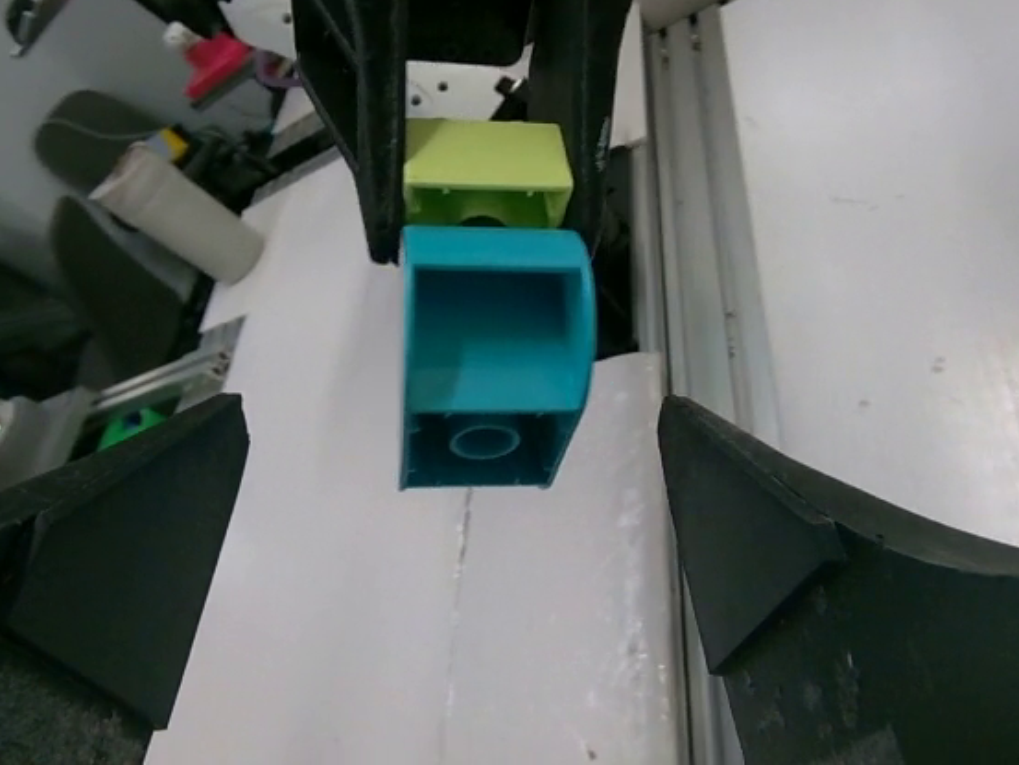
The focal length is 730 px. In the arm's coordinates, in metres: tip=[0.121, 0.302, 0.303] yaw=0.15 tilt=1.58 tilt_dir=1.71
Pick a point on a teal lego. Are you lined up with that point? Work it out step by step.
Teal lego: at (489, 369)
Where the gripper would land if lowered vertically: (822, 695)
Error right in the picture ~ 0.022 m (as if seen from straight overhead; perspective puts the point's pixel left of the landing spot)
Error up in the picture ~ -0.009 m (as if seen from straight overhead; perspective puts the point's pixel above the landing spot)
Picture right, in the arm's axes = (cos(yaw), sin(yaw)) = (cos(0.15), sin(0.15)) = (0.989, 0.149)
Picture up, in the arm's axes = (-sin(yaw), cos(yaw)) = (-0.149, 0.989)
Move = error right * picture right + error up * picture up = 0.022 * (0.989, 0.149) + (-0.009) * (-0.149, 0.989) = (0.023, -0.006) m
Goal = tip + move = (0.121, 0.302) + (0.023, -0.006) = (0.144, 0.296) m
Length of the move = sqrt(0.023**2 + (-0.006)**2) = 0.024 m
Lined up (within 0.02 m)? 0.024 >= 0.02, so no
